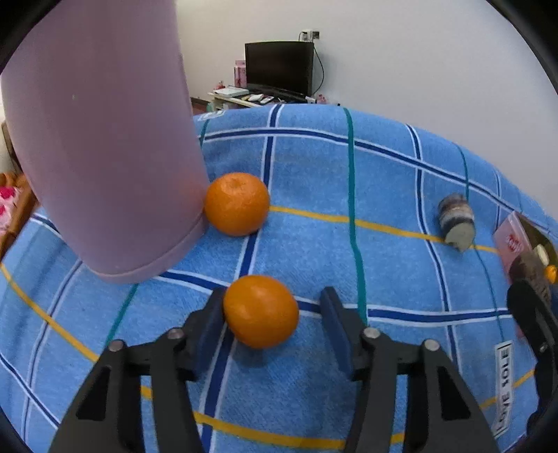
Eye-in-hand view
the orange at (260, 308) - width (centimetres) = 3.4
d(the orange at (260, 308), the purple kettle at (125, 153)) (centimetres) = 9.9
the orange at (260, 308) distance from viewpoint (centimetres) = 9.2
